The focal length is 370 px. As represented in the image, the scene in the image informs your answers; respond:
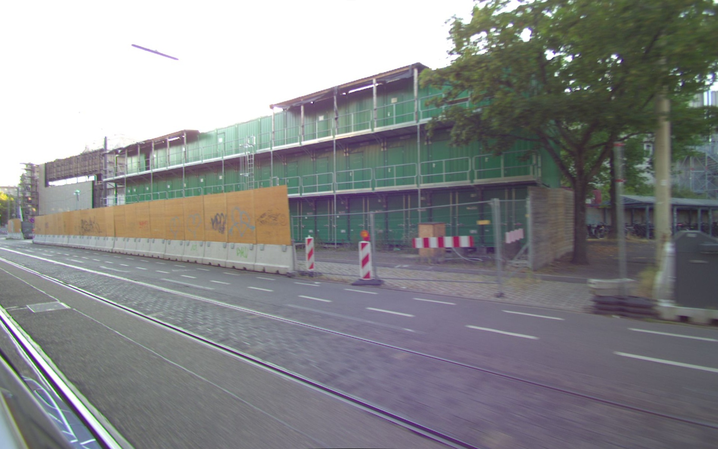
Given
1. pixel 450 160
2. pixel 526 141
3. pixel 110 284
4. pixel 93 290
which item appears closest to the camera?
pixel 93 290

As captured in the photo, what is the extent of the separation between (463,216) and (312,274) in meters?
8.23

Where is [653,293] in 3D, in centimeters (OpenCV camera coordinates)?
(497, 114, 618)

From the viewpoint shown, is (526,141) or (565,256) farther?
(526,141)

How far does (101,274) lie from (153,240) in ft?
26.2

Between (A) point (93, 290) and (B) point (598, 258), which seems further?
(B) point (598, 258)

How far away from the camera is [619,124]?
997 cm

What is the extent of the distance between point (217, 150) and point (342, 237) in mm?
13272

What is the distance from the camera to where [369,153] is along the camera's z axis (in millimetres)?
19775

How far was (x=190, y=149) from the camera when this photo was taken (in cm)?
2992

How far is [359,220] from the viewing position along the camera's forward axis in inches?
798

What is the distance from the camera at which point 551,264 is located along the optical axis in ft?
38.3

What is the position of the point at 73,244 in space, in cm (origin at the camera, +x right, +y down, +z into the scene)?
(-2384, 178, 3173)

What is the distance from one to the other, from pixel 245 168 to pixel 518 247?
19.0m

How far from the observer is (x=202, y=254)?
16527mm

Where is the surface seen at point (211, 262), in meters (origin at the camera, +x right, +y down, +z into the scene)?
(-6.02, 1.64, 15.83)

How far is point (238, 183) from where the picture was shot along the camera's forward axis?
26297 mm

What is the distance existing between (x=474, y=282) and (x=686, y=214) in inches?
1226

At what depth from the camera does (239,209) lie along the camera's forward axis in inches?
574

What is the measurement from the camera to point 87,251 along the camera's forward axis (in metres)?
28.7

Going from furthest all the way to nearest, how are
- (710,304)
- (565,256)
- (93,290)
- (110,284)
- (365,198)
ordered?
(365,198)
(565,256)
(110,284)
(93,290)
(710,304)

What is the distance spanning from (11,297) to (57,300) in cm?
130
